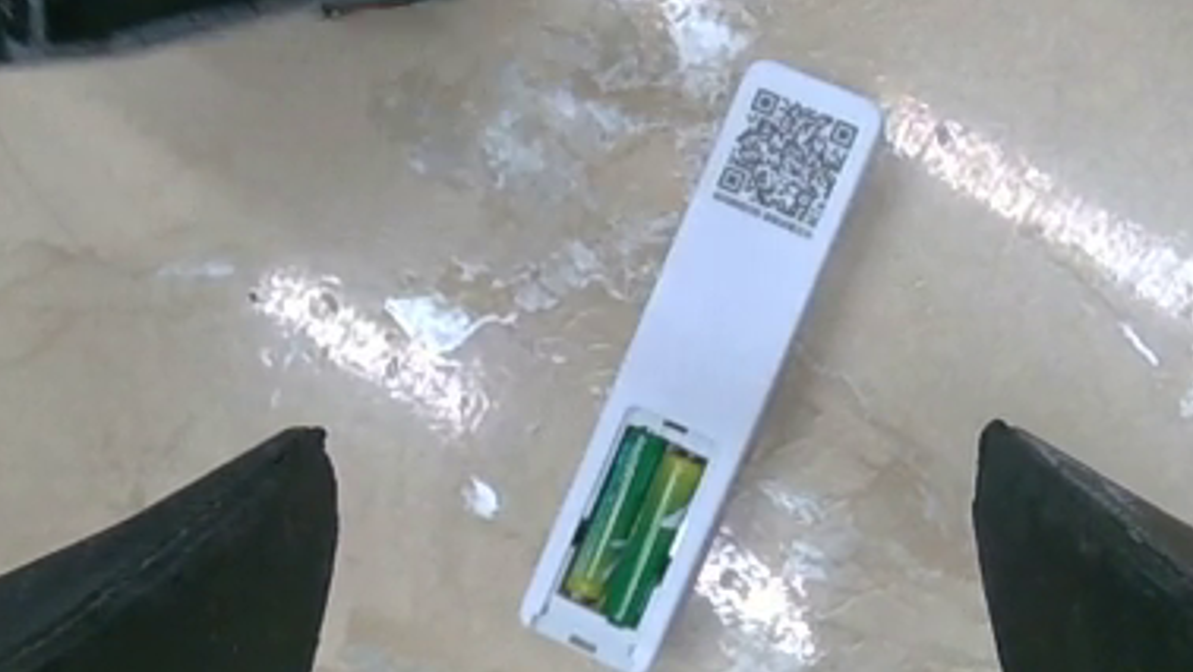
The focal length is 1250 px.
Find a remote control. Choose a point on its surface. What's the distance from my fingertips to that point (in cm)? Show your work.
Where the fingertips would meet: at (650, 456), depth ≈ 14.9 cm
Remote control: at (740, 272), depth ≈ 29.2 cm
Ahead = object depth - fingertip depth = 29.2 - 14.9 = 14.3 cm
Right of the fingertips ≈ 2.0 cm
Down from the fingertips ≈ -2.6 cm
Distance = sqrt(ahead^2 + right^2 + down^2) = sqrt(14.3^2 + 2.0^2 + (-2.6)^2) = 14.7 cm
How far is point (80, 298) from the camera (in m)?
0.34
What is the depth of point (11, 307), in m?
0.35
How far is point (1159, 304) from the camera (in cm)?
29.5
